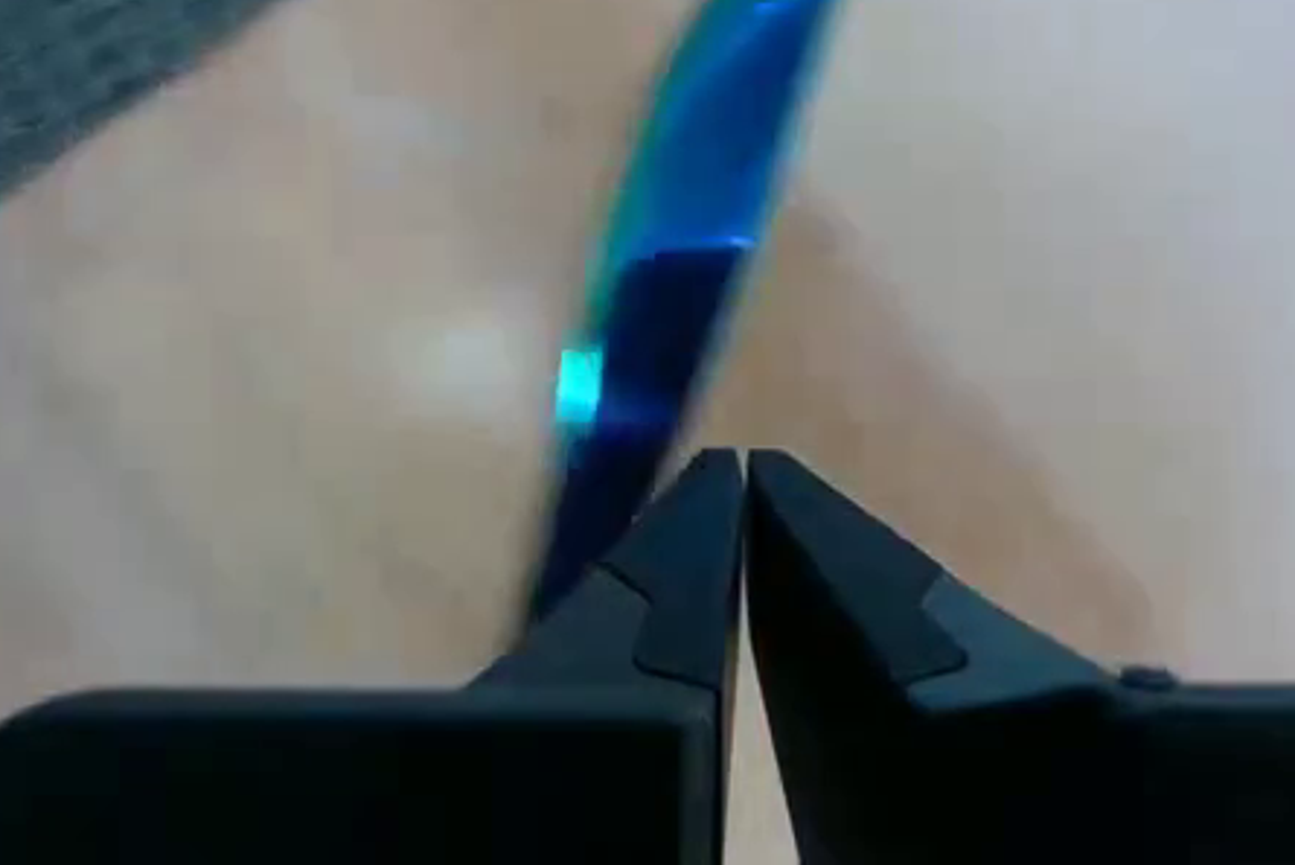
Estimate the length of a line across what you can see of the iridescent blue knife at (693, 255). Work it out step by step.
True span ≈ 2.1 cm
Endpoints: (609, 225), (740, 272)
Span in the image = √((740 - 609)² + (272 - 225)²) = 139 px
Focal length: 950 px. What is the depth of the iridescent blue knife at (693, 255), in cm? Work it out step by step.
Distance from the camera = focal length · true span / span in the image = 950 · 2.1 / 139 = 14.4 cm
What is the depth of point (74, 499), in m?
0.142
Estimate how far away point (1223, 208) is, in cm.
14.1
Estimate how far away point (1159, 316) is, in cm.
14.1
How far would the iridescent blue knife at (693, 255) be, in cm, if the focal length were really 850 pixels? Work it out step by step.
Distance from the camera = focal length · true span / span in the image = 850 · 2.1 / 139 = 12.8 cm
